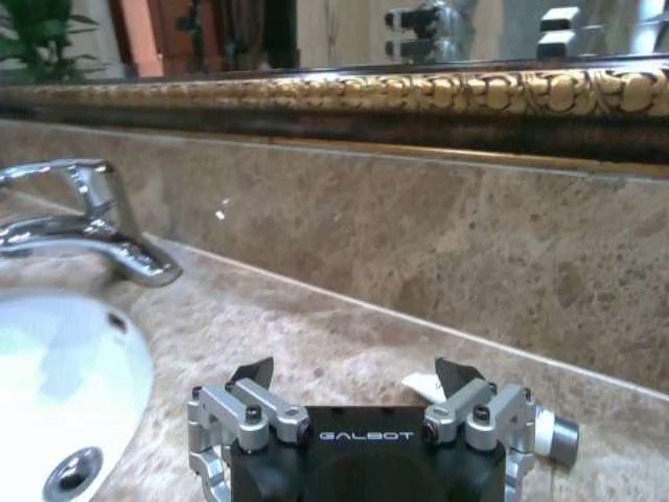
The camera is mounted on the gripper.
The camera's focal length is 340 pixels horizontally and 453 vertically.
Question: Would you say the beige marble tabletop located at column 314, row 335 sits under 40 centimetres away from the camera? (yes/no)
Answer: Yes.

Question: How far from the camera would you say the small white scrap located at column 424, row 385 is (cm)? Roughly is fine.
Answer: 27 centimetres.

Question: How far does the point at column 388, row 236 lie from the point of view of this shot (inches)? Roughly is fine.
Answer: 13 inches.

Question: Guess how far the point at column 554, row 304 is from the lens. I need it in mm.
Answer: 277 millimetres.

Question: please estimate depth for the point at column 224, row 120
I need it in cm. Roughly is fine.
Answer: 40 centimetres.

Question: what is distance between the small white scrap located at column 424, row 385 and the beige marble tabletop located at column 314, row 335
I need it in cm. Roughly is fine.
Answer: 12 centimetres.

